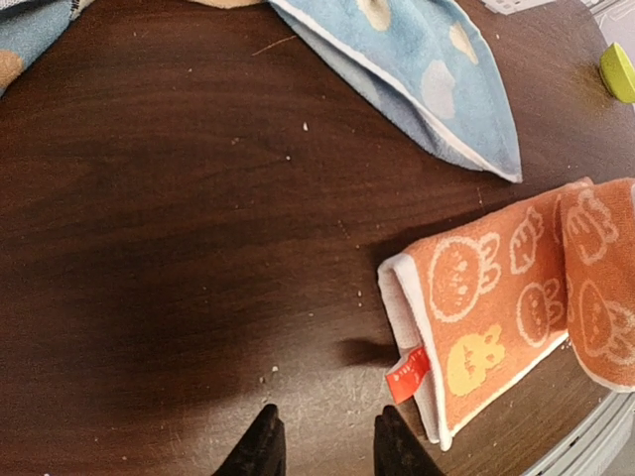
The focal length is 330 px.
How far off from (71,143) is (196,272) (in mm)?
93

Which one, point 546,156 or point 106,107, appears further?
point 546,156

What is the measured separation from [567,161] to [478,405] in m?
0.258

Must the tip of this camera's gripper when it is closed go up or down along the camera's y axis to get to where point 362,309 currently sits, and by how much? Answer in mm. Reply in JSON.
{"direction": "up", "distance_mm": 20}

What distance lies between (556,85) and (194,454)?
18.44 inches

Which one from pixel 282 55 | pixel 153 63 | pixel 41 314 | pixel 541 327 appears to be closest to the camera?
pixel 41 314

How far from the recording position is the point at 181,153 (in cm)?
14.7

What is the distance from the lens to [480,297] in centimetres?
19.3

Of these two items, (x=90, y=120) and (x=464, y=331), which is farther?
(x=464, y=331)

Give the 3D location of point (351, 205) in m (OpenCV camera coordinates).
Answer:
(0.014, -0.023, 0.177)

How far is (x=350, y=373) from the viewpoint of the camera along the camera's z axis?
0.547ft

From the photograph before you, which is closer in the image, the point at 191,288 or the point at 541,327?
the point at 191,288

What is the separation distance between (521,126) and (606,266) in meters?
0.147

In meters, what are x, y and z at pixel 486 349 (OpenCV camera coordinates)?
(0.105, 0.066, 0.194)

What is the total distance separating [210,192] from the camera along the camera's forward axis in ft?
0.495

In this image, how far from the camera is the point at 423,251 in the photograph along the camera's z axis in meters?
0.170

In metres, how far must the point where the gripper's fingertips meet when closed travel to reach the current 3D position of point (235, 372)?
0.069

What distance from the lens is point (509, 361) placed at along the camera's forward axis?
201 millimetres

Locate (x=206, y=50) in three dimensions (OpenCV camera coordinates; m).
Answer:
(-0.066, -0.110, 0.156)

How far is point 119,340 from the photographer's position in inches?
5.04

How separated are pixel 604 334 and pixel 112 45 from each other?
1.155 feet

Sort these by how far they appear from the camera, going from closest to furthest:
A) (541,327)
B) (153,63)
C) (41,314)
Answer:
(41,314), (153,63), (541,327)

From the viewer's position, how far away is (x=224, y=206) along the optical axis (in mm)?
153

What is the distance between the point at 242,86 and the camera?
16.2 cm

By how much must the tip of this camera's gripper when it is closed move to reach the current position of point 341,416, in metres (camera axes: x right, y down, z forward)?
(0.007, 0.037, 0.069)

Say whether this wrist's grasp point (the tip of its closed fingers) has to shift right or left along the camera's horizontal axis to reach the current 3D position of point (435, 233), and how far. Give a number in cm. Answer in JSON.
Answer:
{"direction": "right", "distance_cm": 6.5}

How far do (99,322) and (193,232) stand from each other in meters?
0.062
